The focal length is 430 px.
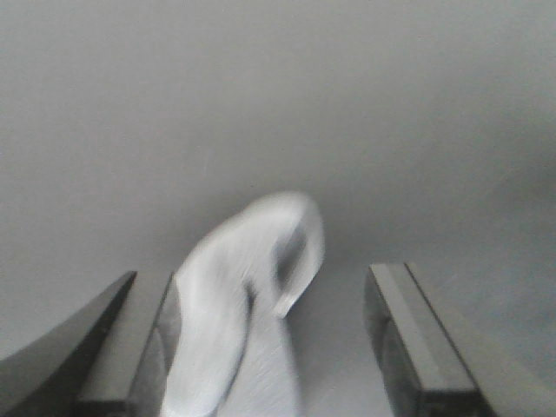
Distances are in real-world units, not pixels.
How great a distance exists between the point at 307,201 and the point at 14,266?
0.22 meters

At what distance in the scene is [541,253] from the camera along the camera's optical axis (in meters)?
0.33

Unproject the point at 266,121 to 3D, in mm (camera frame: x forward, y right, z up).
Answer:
(363, -2, 58)

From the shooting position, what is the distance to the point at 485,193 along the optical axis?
0.35m

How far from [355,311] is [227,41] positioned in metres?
0.26

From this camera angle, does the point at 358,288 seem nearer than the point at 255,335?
No

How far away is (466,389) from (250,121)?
1.014 ft

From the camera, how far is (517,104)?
38.5cm

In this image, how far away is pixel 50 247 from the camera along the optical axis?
31.5 cm

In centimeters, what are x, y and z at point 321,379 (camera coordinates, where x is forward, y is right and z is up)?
(29.2, 3.5, -12.8)

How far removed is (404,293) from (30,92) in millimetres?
365

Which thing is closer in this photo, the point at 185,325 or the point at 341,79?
the point at 185,325

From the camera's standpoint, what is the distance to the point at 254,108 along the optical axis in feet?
1.20

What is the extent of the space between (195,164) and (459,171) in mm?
216

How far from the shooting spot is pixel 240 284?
28.8 cm

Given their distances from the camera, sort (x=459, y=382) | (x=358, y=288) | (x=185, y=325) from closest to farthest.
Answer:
(x=459, y=382) < (x=185, y=325) < (x=358, y=288)

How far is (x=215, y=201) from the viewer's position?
330 mm

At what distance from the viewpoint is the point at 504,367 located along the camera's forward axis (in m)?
0.07

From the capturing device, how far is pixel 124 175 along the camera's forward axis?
334 mm

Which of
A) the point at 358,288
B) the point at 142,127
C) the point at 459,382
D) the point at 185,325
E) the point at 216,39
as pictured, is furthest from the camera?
the point at 216,39

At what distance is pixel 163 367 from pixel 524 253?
12.79 inches

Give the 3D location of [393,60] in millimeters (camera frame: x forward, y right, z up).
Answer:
(396, 115, 119)

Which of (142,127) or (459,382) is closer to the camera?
(459,382)
